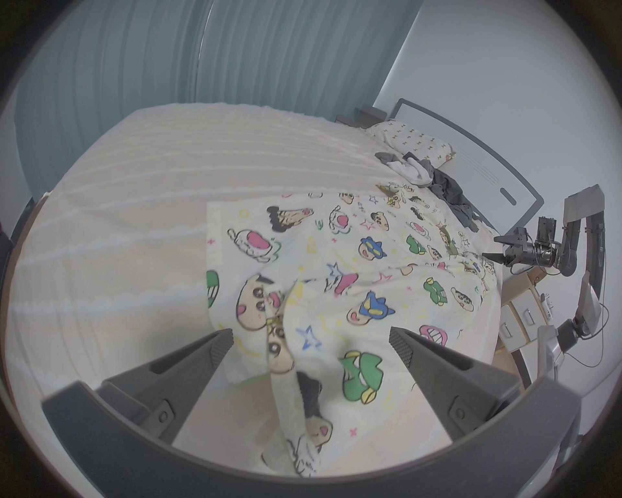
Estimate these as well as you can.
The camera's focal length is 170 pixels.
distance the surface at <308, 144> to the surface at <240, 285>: 20 inches
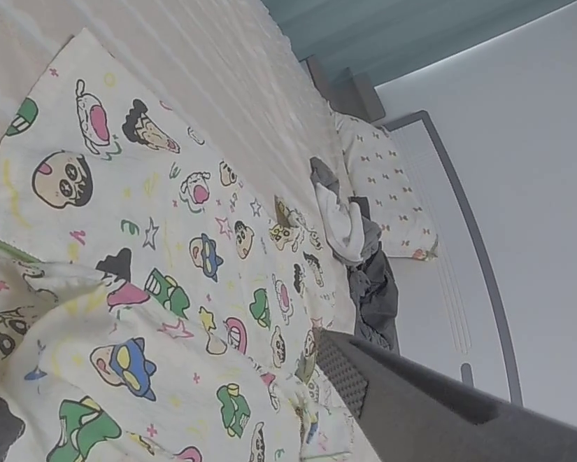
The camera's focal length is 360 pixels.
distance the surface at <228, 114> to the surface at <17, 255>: 16 inches
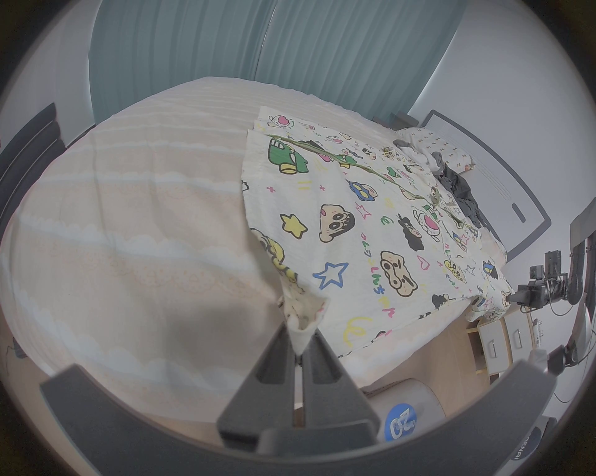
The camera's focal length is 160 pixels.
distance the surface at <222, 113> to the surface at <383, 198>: 14 inches
